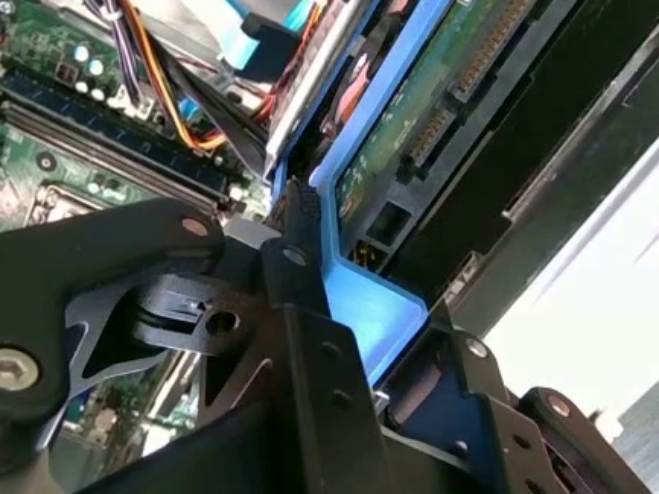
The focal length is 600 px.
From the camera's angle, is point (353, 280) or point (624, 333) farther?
point (624, 333)

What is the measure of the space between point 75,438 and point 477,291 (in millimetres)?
317

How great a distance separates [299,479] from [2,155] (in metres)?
0.354

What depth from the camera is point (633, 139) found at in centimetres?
19.7

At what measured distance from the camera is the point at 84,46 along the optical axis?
321 mm

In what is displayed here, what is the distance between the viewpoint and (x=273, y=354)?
3.54 inches

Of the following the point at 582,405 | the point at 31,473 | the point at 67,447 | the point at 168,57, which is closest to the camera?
the point at 31,473

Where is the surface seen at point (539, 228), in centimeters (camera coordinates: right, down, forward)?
(7.2, -0.6, 21.1)

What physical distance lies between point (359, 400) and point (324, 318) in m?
0.018

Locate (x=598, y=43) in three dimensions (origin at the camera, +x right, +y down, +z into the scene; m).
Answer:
(0.052, -0.040, 0.121)

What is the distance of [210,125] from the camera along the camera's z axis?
1.060 feet

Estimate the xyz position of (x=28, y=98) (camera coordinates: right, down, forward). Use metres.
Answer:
(-0.160, -0.079, 0.318)

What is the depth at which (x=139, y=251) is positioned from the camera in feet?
0.306

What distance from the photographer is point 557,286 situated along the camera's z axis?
432 millimetres

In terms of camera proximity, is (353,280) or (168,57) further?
(168,57)

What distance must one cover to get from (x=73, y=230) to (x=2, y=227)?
332 millimetres

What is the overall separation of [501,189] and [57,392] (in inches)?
3.93

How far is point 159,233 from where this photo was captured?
0.100 meters

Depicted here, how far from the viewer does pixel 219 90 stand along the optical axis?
0.302 meters

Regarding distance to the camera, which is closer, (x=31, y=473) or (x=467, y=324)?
(x=31, y=473)

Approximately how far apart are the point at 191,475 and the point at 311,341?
1.14 inches

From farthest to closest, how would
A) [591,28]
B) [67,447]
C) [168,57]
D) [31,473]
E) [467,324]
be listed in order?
[67,447], [168,57], [467,324], [591,28], [31,473]

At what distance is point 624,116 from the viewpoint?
0.194 meters
